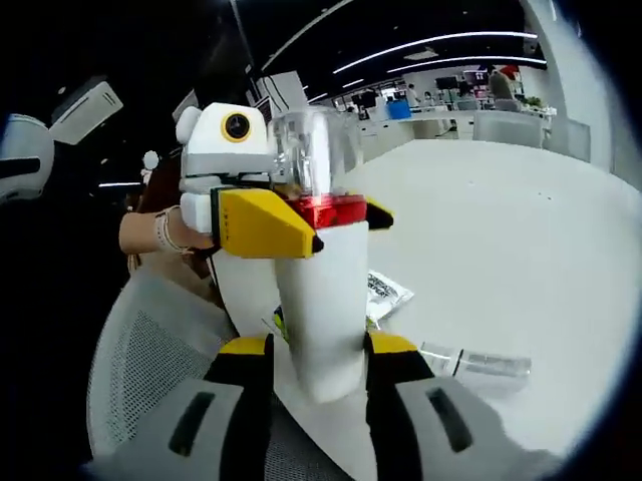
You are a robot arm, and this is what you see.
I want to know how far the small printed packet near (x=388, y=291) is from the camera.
26.2 centimeters
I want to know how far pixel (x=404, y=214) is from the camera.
40.5 centimeters
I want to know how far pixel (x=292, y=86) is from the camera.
391.9 centimeters
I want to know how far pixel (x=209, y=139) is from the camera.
13.2 centimeters
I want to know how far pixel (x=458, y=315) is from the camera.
19.1 centimeters
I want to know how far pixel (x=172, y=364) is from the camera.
17.6 centimeters
